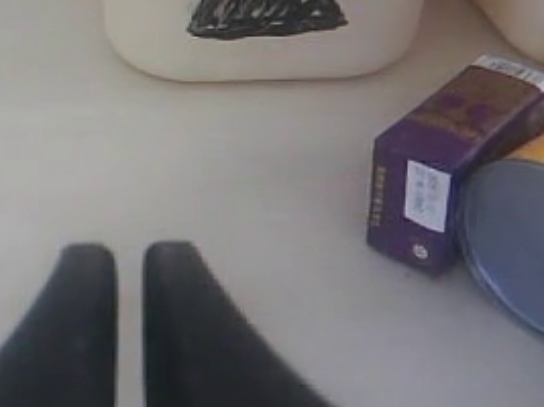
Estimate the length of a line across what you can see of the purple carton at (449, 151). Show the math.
Real span ≈ 9.6 cm
Edges: (379, 253), (511, 62)
Span in the image = √((511 − 379)² + (253 − 62)²) = 232 px
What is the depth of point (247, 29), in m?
0.469
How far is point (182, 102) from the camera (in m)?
0.483
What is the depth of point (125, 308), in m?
0.101
